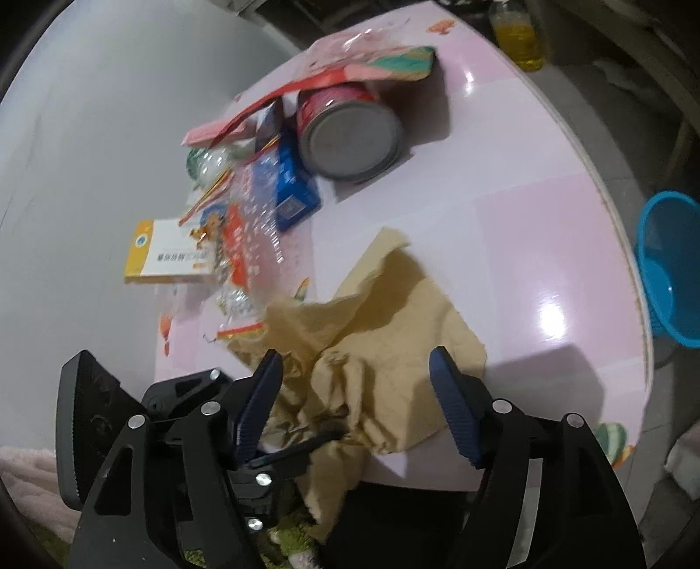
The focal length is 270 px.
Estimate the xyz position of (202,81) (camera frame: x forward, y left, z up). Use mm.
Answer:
(493, 430, 572)

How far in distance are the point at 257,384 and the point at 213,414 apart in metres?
0.02

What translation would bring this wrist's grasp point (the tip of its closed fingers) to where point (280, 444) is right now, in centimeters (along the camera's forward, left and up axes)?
(0.7, 4.7, -5.7)

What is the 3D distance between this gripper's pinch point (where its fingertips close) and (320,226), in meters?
0.09

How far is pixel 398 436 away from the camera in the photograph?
4.07 inches

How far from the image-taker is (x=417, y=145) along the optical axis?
0.458 feet

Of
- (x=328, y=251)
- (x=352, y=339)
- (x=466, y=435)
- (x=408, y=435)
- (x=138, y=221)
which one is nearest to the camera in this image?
(x=466, y=435)

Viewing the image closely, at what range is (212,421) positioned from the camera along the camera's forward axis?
0.213ft

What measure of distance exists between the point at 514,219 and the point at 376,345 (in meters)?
0.08

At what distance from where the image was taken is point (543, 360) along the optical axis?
81mm

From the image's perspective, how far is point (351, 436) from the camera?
115 millimetres

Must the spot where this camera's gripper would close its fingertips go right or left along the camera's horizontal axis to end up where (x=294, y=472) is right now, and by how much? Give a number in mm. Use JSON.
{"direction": "left", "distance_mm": 30}

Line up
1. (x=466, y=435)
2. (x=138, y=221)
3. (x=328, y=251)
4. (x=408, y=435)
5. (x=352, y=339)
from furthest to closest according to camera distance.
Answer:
(x=138, y=221) → (x=328, y=251) → (x=352, y=339) → (x=408, y=435) → (x=466, y=435)

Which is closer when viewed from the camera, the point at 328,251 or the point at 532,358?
the point at 532,358

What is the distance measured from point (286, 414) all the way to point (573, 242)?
0.16 meters

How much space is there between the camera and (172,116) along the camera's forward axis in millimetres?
431

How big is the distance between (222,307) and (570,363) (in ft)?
0.78

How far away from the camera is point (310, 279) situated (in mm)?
157

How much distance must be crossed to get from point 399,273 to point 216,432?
100 millimetres

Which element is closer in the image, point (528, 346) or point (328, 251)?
point (528, 346)

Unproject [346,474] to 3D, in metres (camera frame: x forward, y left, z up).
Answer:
(0.106, 0.005, -0.089)

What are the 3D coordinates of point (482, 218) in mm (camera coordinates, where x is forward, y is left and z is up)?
(108, -56, 31)

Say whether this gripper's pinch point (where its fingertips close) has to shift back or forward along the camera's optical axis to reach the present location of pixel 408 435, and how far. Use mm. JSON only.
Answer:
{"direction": "back", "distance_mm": 27}

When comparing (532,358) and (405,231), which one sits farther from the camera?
(405,231)

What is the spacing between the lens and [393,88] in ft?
0.55

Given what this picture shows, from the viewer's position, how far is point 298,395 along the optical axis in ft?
0.40

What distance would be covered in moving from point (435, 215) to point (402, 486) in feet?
0.42
